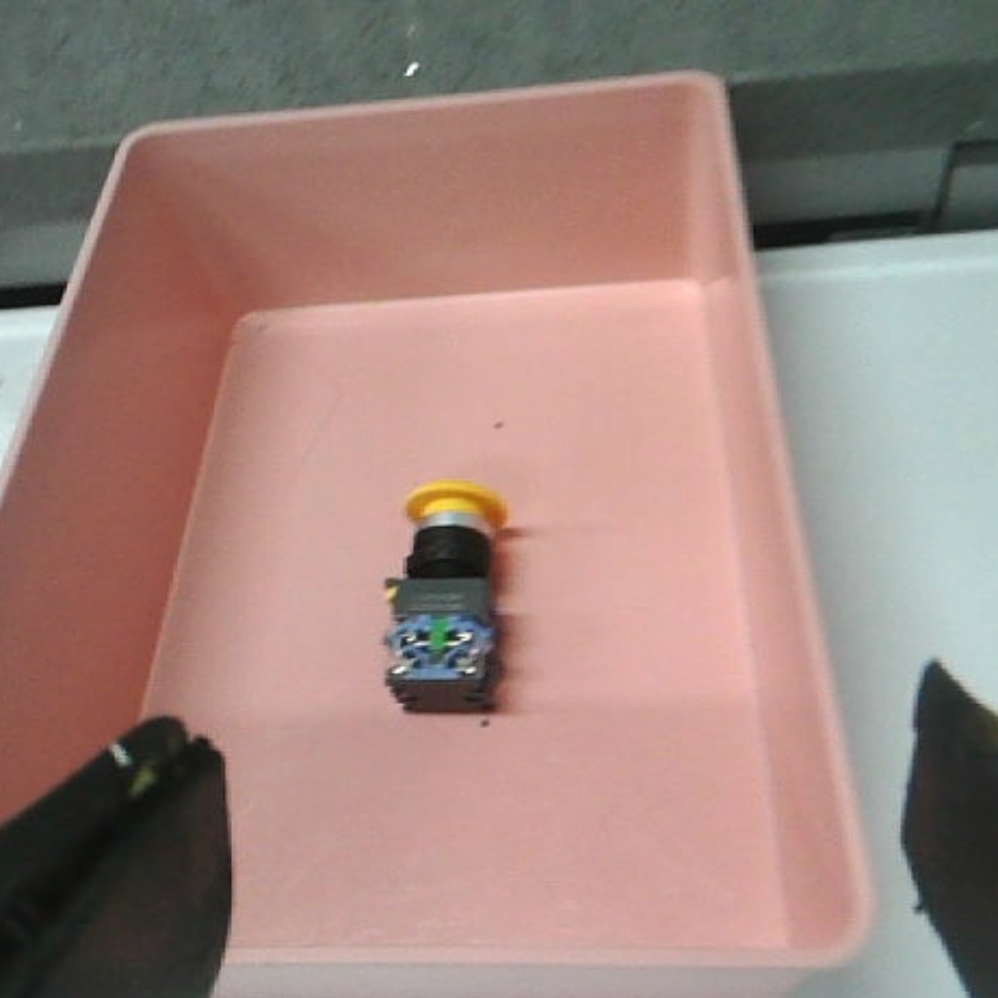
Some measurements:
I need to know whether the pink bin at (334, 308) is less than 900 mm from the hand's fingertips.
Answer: Yes.
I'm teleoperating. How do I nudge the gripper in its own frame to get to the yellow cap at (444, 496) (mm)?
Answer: Left by 38 mm, down by 64 mm, forward by 259 mm.
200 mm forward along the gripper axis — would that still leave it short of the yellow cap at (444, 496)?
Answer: Yes.
